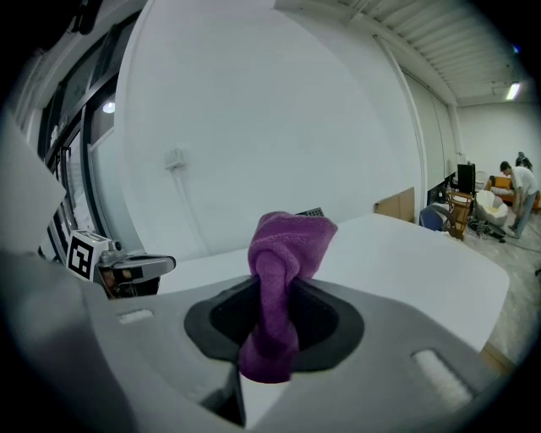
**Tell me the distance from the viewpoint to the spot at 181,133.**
47.5 centimetres

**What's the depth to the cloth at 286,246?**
10.2 centimetres

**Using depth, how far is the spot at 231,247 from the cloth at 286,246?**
60.0 centimetres

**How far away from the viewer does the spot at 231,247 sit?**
63.9 centimetres

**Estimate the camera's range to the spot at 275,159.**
58.1 centimetres

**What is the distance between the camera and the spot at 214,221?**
59.7 centimetres

